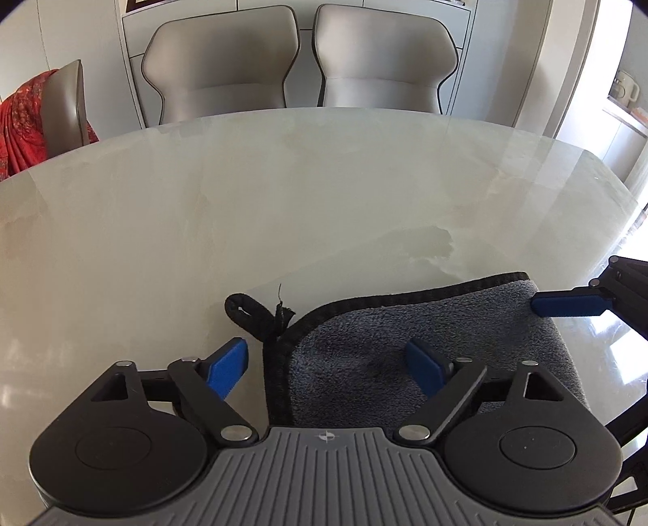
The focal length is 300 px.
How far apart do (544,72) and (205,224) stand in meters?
1.375

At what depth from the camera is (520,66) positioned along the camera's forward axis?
835 millimetres

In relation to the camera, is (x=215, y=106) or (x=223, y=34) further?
(x=215, y=106)

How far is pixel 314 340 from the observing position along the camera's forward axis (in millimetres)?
150

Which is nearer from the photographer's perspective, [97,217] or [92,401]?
[92,401]

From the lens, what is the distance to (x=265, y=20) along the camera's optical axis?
60.2cm

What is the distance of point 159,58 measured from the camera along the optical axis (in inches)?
23.21

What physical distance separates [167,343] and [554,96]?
4.591 feet

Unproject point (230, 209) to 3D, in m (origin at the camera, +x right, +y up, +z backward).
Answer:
(-0.083, 0.053, -0.248)

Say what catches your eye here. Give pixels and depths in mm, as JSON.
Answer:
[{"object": "pale marble table", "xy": [243, 227], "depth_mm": 237}, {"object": "grey towel", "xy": [405, 328], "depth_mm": 157}]

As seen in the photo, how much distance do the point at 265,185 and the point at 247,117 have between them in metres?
0.153

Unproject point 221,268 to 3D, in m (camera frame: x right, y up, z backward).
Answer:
(-0.077, 0.002, -0.212)

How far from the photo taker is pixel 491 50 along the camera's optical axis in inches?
31.50

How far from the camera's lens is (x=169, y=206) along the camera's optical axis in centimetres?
24.8

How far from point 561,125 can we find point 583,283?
1067 millimetres

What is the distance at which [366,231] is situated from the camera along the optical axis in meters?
0.241

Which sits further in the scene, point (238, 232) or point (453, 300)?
point (238, 232)

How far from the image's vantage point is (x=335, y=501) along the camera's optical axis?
1.65 inches
